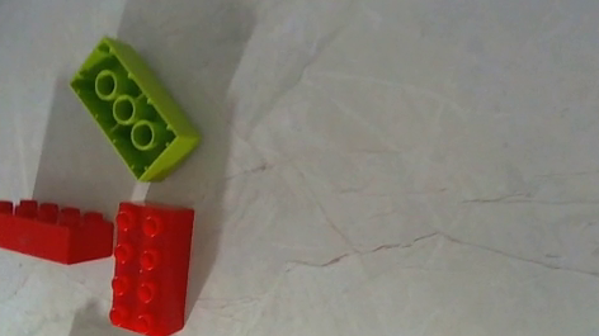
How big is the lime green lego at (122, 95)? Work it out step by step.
Actual size ≈ 6.7 cm
Edges: (91, 53), (176, 166)
Apparent size = √((176 - 91)² + (166 - 53)²) = 141 px
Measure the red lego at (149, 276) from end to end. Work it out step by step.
Actual size ≈ 6.3 cm
Edges: (144, 334), (156, 204)
Apparent size = √((156 - 144)² + (334 - 204)²) = 131 px
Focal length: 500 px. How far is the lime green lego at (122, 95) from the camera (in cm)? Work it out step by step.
Distance from the camera = focal length × actual size / apparent size = 500 × 6.7 / 141 = 23.8 cm
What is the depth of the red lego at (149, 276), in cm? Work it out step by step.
Distance from the camera = focal length × actual size / apparent size = 500 × 6.3 / 131 = 24.0 cm
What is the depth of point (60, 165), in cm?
28.0
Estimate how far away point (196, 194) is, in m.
0.247
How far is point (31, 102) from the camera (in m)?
0.284
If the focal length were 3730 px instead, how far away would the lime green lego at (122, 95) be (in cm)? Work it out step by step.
Distance from the camera = focal length × actual size / apparent size = 3730 × 6.7 / 141 = 177.2 cm
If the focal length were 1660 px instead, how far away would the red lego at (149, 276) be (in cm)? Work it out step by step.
Distance from the camera = focal length × actual size / apparent size = 1660 × 6.3 / 131 = 79.8 cm
